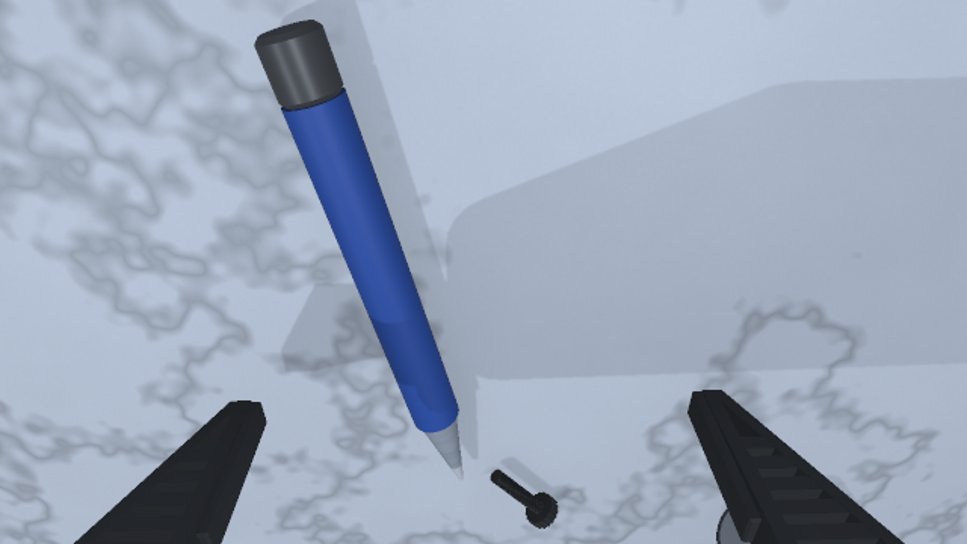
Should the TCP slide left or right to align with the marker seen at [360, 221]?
left
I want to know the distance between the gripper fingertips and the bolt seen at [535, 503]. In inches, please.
2.1
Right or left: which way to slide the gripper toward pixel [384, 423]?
left
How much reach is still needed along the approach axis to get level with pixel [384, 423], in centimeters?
1.4
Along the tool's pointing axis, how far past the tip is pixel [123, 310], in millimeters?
13
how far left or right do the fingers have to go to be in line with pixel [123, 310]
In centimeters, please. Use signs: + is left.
+8.0
